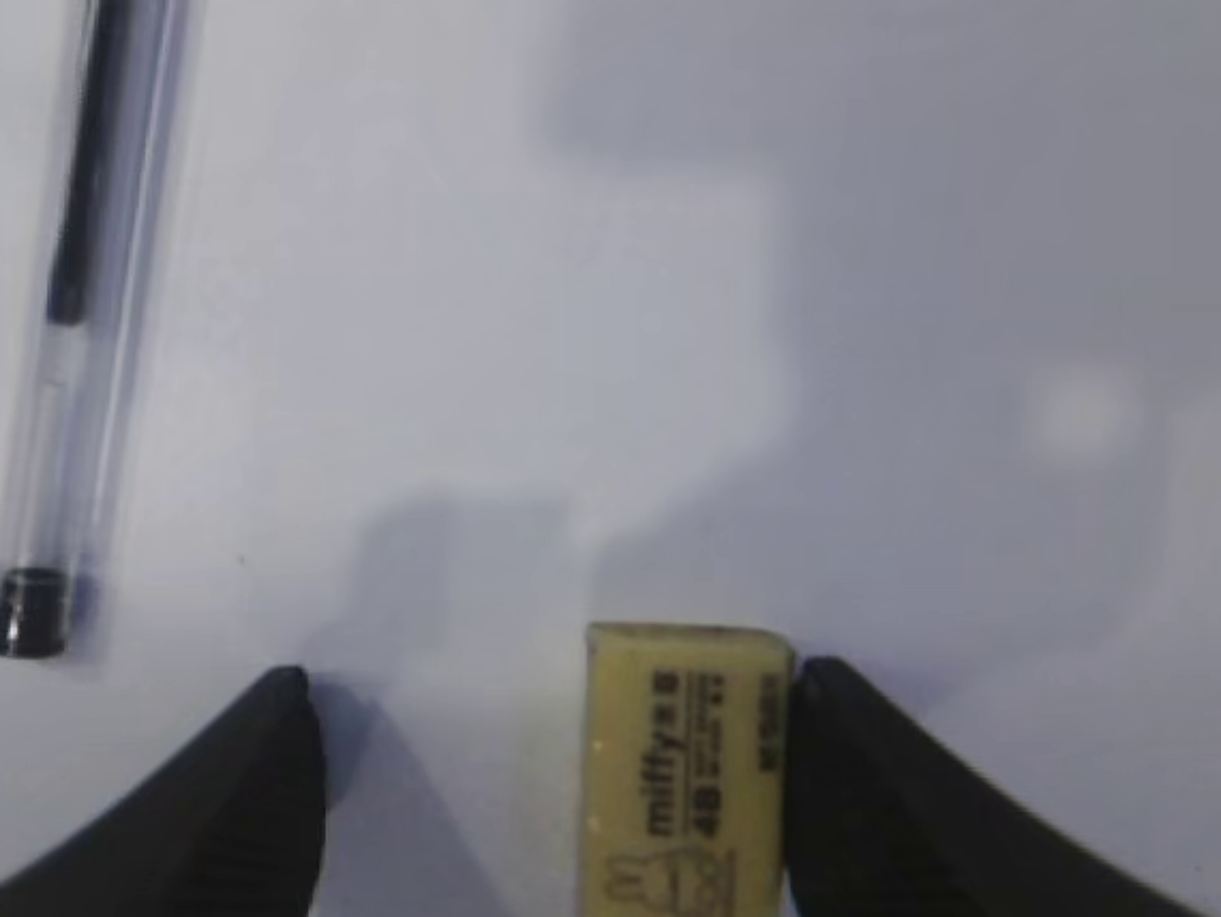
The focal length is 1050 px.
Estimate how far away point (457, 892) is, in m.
0.128
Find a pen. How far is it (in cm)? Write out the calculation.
Location: (69, 406)
Edges: (42, 320), (133, 335)
Size in pixels = sqrt((133 - 42)^2 + (335 - 320)^2) = 92 px
Actual size ≈ 1.1 cm
Distance = focal length * actual size / size in pixels = 1050 * 1.1 / 92 = 12.6 cm
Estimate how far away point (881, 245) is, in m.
0.123
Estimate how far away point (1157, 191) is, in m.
0.122
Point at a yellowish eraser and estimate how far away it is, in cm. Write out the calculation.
Location: (688, 701)
Edges: (583, 780), (780, 789)
Size in pixels = sqrt((780 - 583)^2 + (789 - 780)^2) = 197 px
Actual size ≈ 2.1 cm
Distance = focal length * actual size / size in pixels = 1050 * 2.1 / 197 = 11.2 cm
